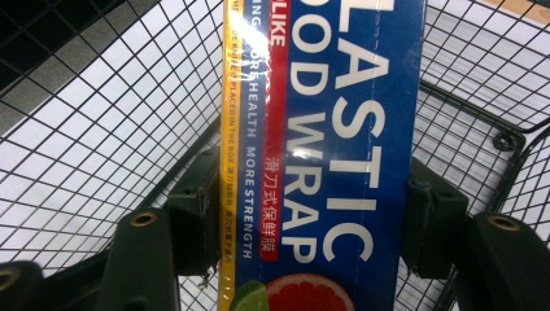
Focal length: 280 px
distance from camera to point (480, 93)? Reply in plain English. Looks like 22.1 cm.
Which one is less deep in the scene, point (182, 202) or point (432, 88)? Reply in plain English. point (182, 202)
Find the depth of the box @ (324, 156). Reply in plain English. About 6.6 cm.
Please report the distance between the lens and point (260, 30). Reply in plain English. Maybe 6.4 cm.
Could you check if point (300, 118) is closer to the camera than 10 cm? Yes
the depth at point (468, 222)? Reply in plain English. Depth: 6.2 cm.
